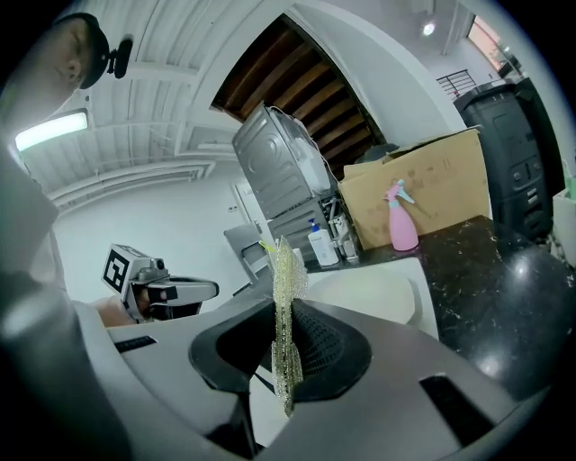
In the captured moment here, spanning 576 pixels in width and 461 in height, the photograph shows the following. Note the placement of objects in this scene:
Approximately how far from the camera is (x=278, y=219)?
1064 millimetres

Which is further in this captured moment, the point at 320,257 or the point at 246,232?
the point at 246,232

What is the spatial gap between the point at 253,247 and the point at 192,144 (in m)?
1.955

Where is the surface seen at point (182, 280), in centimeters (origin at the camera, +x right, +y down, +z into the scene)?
(-19.1, 9.4, 20.8)

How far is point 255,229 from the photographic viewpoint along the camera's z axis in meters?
2.625

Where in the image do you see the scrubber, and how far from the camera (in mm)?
(283, 311), 97 mm

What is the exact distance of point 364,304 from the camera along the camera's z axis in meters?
0.281

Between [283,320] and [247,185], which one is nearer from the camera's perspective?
[283,320]

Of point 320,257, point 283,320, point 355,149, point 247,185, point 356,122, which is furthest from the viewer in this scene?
point 247,185

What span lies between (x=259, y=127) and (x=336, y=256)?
1.039 meters

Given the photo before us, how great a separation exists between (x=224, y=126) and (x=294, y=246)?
190.2cm

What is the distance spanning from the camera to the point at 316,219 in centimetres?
87.3

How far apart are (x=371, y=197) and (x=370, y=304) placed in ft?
1.127

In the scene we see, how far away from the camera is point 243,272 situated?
2.279 meters

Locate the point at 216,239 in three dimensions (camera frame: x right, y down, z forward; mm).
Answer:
(-1167, 172, 2145)

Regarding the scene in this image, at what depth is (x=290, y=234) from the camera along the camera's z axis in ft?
3.399

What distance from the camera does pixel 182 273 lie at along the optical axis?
5.367 ft

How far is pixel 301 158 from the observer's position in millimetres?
888
